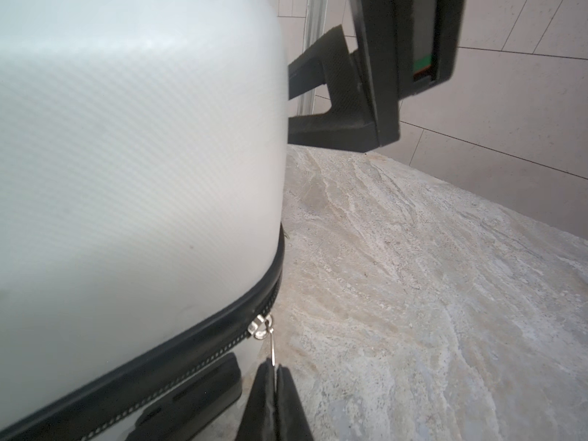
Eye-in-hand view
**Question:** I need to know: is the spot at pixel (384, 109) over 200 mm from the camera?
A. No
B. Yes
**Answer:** A. No

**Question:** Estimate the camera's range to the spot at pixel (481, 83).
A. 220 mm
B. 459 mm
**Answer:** B. 459 mm

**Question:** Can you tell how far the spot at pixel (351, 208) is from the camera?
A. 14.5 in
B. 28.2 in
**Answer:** A. 14.5 in

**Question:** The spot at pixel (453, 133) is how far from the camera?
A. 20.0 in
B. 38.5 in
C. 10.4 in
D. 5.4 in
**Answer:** A. 20.0 in

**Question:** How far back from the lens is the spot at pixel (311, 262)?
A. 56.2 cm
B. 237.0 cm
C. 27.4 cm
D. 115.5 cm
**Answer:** C. 27.4 cm

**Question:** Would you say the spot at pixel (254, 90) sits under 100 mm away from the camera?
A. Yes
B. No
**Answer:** A. Yes

